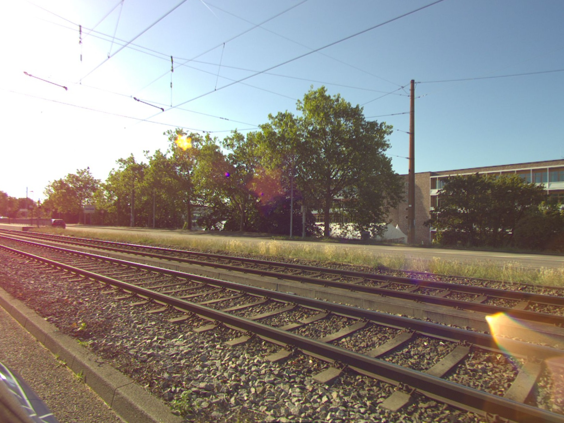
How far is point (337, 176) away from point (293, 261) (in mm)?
27064

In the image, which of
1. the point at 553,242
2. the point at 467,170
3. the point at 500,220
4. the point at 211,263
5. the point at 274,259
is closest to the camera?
the point at 211,263

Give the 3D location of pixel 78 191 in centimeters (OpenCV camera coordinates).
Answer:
(-4448, -426, 7886)

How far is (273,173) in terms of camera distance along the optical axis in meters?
32.8

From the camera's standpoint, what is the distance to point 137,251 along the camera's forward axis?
1659 centimetres

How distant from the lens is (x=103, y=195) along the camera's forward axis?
66989 mm

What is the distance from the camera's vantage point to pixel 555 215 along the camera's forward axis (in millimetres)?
20743

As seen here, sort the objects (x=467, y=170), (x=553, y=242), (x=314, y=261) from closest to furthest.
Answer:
1. (x=314, y=261)
2. (x=553, y=242)
3. (x=467, y=170)

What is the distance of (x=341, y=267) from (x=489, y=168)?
7641 cm

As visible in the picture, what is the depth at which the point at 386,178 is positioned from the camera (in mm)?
34303

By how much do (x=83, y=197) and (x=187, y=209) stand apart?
36.9m

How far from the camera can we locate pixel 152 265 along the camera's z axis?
10.9 m

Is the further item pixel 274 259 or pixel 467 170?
pixel 467 170

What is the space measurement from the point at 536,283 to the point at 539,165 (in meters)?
74.6

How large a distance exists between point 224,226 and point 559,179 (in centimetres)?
6213

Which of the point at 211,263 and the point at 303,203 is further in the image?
the point at 303,203

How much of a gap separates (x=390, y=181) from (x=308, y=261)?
2365 centimetres

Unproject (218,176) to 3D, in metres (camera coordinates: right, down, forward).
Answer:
(-7.21, -3.93, 40.53)

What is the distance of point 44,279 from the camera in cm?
855

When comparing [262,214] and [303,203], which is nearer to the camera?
[303,203]

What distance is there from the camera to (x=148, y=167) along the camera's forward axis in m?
58.6

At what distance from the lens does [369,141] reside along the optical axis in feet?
106

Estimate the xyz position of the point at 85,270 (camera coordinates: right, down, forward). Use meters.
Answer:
(-5.54, 1.63, 10.16)
